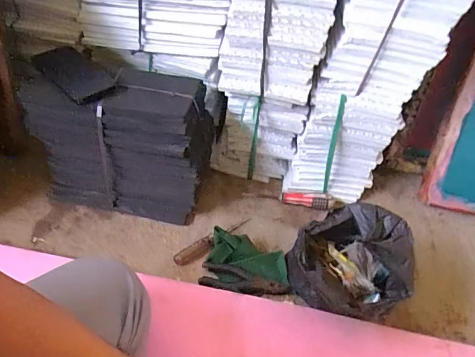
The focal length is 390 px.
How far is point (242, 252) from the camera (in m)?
0.691
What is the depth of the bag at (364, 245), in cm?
64.0
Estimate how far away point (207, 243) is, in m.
0.735
